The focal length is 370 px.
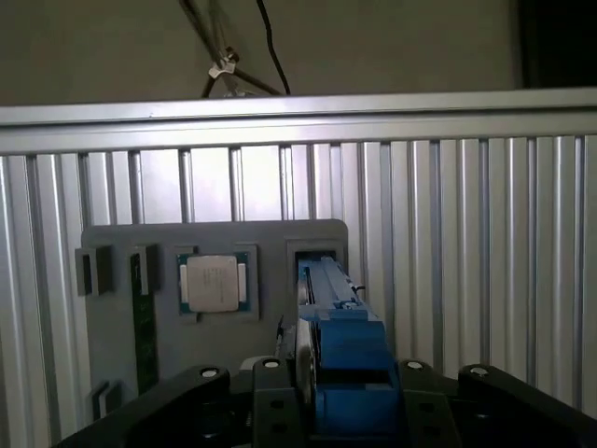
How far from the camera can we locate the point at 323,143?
29.6 cm

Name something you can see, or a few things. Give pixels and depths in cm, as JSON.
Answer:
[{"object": "chip", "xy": [213, 281], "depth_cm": 27.5}, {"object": "disk", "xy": [338, 332], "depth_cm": 12.0}]

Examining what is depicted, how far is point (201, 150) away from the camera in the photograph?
11.53 inches

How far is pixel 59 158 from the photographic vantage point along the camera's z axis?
11.40 inches

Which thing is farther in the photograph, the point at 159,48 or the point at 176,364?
the point at 159,48

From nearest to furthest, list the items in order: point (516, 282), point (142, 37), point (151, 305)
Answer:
1. point (151, 305)
2. point (516, 282)
3. point (142, 37)

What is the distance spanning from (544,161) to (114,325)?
369 millimetres

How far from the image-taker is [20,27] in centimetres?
107.3

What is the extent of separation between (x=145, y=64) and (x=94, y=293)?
1000 mm

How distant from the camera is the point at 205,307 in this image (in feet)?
0.904

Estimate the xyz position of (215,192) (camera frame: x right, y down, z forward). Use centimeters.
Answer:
(-6.6, -2.9, 29.4)

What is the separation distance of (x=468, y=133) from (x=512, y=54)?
1.050m

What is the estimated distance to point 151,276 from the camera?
10.76 inches

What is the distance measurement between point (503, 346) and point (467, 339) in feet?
0.101

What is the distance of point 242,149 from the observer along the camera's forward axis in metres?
0.294

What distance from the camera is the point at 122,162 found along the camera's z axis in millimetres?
291

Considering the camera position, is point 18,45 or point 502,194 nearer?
point 502,194

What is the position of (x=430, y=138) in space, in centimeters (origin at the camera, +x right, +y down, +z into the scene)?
(10.7, -7.3, 29.8)
